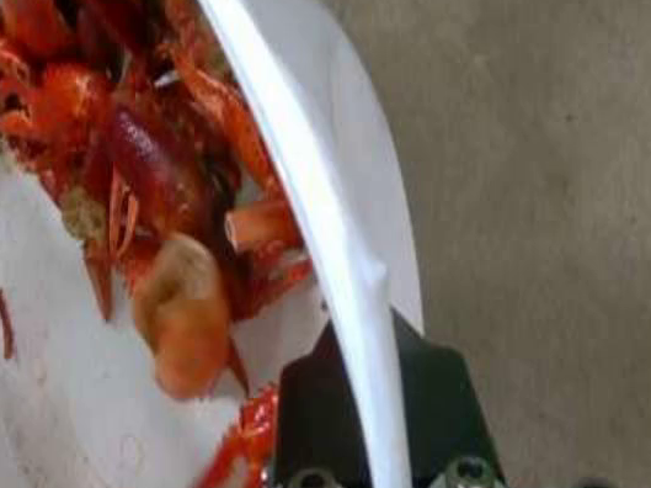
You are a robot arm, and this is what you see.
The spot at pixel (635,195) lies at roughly 66.7 cm from the camera.
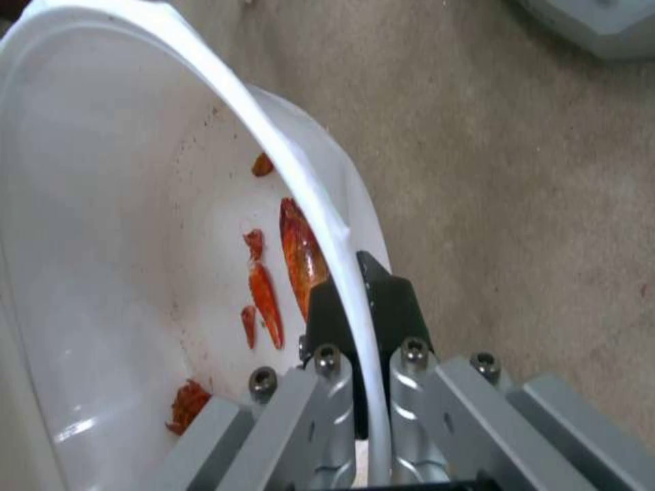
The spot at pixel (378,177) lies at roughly 77.1 cm from the camera.
